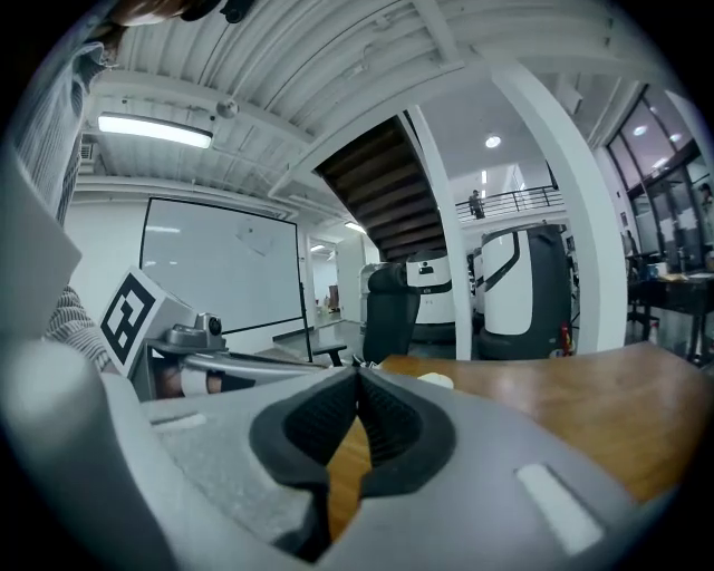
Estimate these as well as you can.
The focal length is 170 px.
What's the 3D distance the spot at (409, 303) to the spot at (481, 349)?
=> 0.96 metres
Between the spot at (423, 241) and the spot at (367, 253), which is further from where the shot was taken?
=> The spot at (367, 253)
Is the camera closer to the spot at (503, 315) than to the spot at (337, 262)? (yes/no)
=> Yes
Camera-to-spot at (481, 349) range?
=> 1.19 metres
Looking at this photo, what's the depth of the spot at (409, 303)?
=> 0.86 metres
